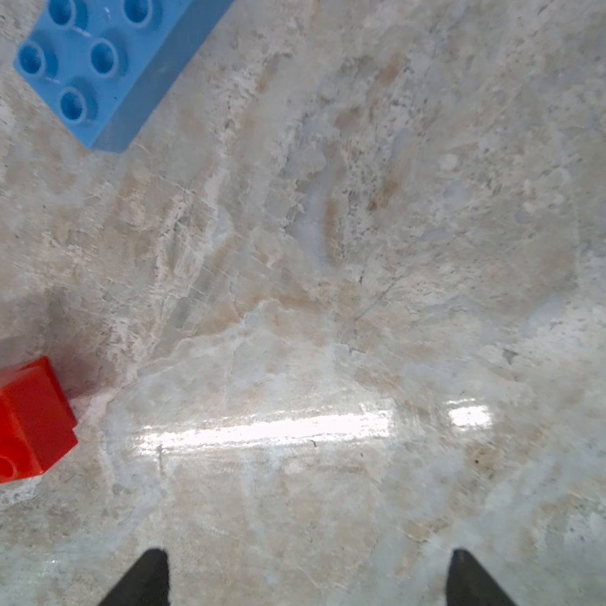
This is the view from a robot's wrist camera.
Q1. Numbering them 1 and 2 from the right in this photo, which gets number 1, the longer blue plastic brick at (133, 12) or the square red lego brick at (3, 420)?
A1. the longer blue plastic brick

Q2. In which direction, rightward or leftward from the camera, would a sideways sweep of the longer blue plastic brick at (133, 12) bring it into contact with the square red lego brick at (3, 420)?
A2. leftward

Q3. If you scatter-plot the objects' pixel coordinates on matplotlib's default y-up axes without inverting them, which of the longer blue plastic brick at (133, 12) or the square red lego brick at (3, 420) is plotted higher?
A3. the square red lego brick

